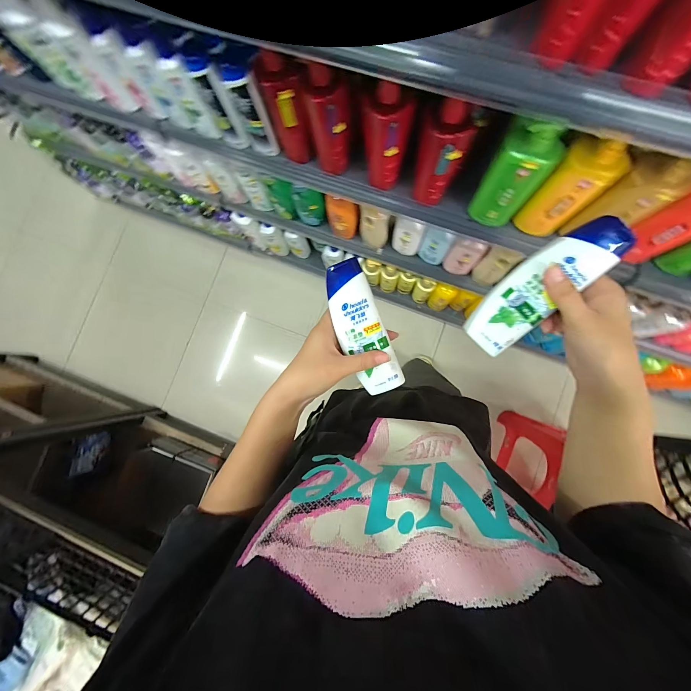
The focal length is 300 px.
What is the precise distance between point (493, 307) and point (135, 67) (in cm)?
88.1

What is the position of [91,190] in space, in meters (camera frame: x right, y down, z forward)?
(-1.203, -0.736, 1.403)

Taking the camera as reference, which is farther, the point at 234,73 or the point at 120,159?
the point at 120,159

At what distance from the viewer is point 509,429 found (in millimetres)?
1234

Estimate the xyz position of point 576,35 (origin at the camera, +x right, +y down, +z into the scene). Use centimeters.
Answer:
(24.6, -33.0, 31.6)

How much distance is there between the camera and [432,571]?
0.209 meters

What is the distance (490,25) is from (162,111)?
29.65 inches

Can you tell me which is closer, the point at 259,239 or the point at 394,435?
the point at 394,435

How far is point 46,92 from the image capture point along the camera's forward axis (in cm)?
86.0

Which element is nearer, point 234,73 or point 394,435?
point 394,435

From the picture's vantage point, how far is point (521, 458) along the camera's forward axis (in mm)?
1150

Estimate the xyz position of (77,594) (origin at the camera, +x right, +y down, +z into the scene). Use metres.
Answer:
(-0.479, 0.444, 0.530)

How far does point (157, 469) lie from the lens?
46.82 inches

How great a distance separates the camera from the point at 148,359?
1838 millimetres

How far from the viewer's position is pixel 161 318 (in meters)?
1.842

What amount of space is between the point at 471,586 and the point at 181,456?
126.4cm

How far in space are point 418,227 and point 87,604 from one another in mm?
1078

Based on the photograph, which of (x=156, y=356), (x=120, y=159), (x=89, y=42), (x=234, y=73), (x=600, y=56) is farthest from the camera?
(x=156, y=356)

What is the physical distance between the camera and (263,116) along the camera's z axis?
2.036 ft

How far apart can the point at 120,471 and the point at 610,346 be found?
1.480m

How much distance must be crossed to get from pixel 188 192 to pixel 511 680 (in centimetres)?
140.5

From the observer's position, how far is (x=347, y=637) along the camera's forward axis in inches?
6.83

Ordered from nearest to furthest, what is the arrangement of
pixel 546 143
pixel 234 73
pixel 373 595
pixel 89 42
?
pixel 373 595 → pixel 546 143 → pixel 234 73 → pixel 89 42
